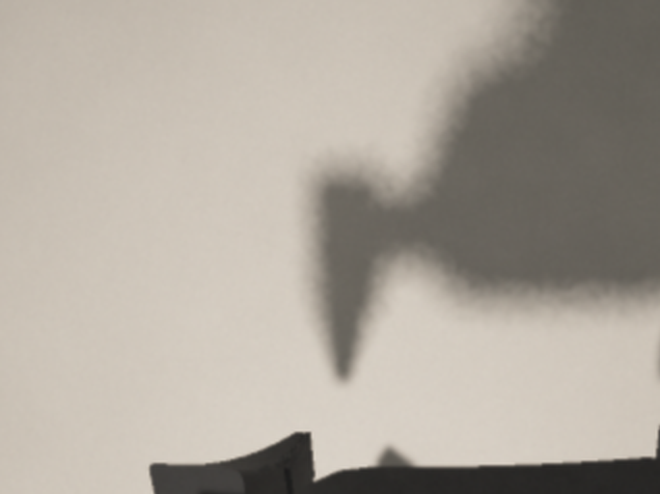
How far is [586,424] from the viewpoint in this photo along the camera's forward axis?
154 millimetres

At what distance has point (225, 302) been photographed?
175 mm

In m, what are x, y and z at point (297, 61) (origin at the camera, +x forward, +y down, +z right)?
(0.166, -0.055, -0.011)

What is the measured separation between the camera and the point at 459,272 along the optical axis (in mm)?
159

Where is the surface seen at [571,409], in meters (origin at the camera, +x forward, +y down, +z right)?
(0.154, 0.049, 0.071)

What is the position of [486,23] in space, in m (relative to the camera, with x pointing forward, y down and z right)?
(0.153, -0.066, 0.043)

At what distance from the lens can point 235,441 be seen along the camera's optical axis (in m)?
0.18

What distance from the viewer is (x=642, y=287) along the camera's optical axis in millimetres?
148

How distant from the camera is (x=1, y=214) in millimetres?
194

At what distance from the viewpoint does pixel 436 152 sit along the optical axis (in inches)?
6.25

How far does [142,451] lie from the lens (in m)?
0.19

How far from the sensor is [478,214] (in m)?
0.16
